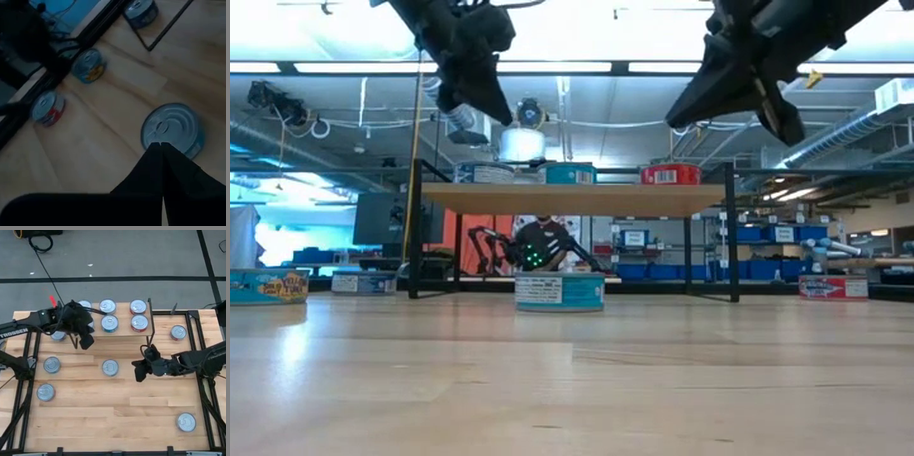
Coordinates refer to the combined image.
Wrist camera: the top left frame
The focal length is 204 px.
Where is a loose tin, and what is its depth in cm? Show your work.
Pixel: (171, 131)
Edge pixels: (143, 122), (204, 135)
Apparent span = sqrt((204 - 143)**2 + (135 - 122)**2) = 62 px
Physical span ~ 8.9 cm
Distance = focal length * physical span / apparent span = 204 * 8.9 / 62 = 29.3 cm
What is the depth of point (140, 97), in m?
0.38
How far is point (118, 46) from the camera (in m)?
0.51
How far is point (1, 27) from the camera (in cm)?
44.0
